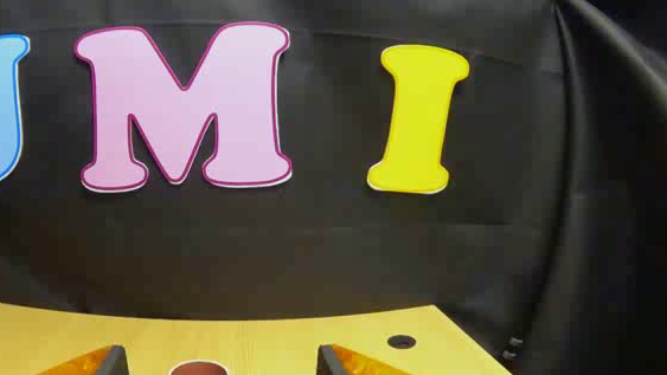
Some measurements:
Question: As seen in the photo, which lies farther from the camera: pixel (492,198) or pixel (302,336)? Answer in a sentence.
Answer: Of the two, pixel (492,198) and pixel (302,336), the farther is pixel (492,198).

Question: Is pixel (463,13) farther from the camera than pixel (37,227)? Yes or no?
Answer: yes

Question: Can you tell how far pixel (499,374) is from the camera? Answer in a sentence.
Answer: In this image, the depth of pixel (499,374) is roughly 52.3 cm.

